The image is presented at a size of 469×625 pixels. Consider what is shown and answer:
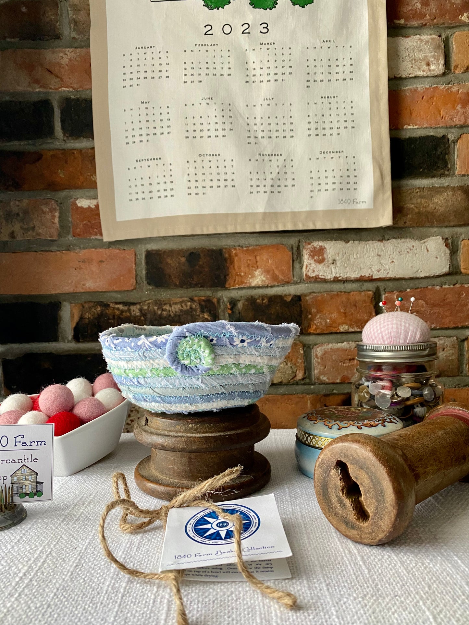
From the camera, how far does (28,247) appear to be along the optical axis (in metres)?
0.88

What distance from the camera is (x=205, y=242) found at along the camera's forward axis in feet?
2.89

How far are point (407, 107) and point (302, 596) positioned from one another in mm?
808

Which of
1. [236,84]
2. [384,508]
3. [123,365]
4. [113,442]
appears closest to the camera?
[384,508]

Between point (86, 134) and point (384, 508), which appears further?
point (86, 134)

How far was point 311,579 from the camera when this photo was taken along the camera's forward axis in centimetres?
40

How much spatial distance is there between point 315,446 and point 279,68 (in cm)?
64

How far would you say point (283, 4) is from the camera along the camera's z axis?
0.84 metres

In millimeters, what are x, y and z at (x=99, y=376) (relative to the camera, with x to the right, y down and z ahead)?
(-217, 103, 772)

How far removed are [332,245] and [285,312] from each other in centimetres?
15

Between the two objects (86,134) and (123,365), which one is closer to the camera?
(123,365)

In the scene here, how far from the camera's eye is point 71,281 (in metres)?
0.89

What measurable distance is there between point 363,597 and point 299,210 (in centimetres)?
64

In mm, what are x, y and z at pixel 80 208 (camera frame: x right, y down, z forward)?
(-282, -191, 882)

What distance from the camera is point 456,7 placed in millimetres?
849

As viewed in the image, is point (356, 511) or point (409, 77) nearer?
point (356, 511)

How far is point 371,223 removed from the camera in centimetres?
86

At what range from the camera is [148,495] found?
58 cm

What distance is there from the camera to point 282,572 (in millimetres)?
404

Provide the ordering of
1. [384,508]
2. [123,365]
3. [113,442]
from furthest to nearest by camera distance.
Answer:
[113,442]
[123,365]
[384,508]

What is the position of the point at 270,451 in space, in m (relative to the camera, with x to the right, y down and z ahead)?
(0.05, 0.21, 0.74)

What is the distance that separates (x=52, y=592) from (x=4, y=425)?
216mm

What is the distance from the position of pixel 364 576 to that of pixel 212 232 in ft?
2.00
